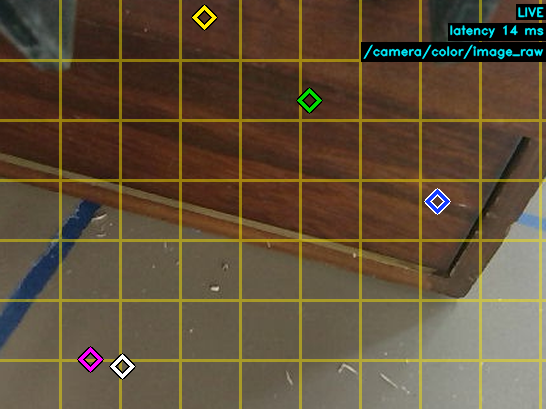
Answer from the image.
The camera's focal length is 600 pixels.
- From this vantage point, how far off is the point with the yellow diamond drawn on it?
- 8 inches
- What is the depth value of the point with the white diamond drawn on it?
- 9 inches
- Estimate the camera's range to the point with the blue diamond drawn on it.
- 10 inches
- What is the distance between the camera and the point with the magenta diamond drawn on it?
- 9 inches
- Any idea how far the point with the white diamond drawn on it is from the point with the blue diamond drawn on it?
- 6 inches
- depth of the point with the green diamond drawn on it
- 9 inches
